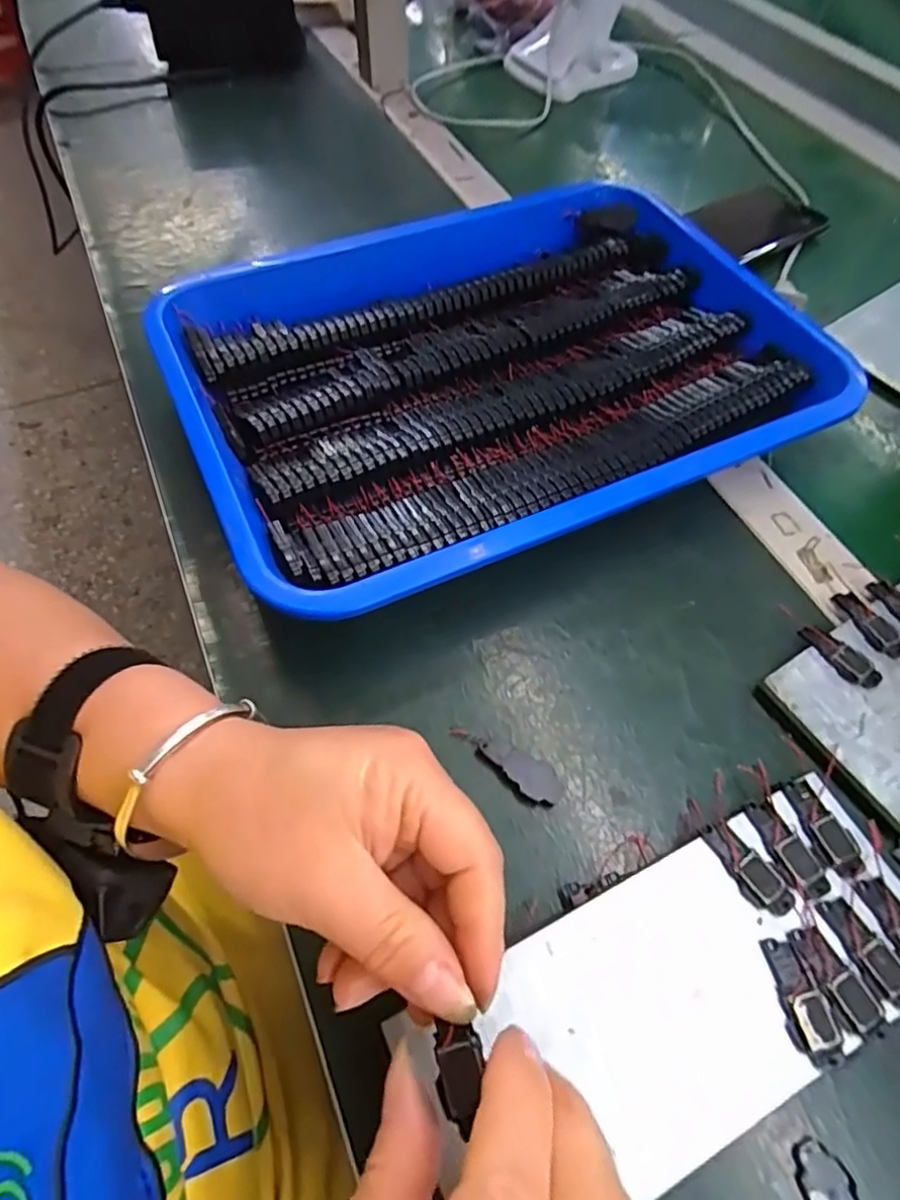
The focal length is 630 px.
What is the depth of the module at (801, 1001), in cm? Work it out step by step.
Opposite edges: (770, 938), (822, 1066)
Physical size ≈ 4.9 cm
Size in the image = √((822 - 770)² + (1066 - 938)²) = 138 px
Distance from the camera = focal length · physical size / size in the image = 630 · 4.9 / 138 = 22.4 cm
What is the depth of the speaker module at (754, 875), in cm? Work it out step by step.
Opposite edges: (705, 829), (788, 912)
Physical size ≈ 4.5 cm
Size in the image = √((788 - 705)² + (912 - 829)²) = 117 px
Distance from the camera = focal length · physical size / size in the image = 630 · 4.5 / 117 = 24.2 cm
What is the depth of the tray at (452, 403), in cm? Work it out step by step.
Opposite edges: (246, 586), (849, 352)
Physical size ≈ 39.1 cm
Size in the image = √((849 - 246)² + (586 - 352)²) = 647 px
Distance from the camera = focal length · physical size / size in the image = 630 · 39.1 / 647 = 38.1 cm
